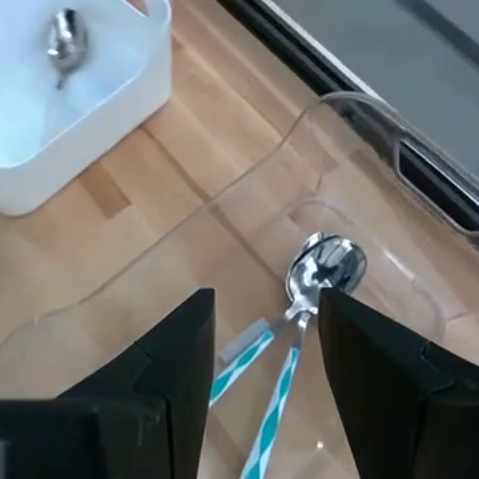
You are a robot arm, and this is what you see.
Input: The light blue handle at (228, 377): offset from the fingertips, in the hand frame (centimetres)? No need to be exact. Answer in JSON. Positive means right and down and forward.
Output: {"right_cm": -2, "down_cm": 13, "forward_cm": 14}
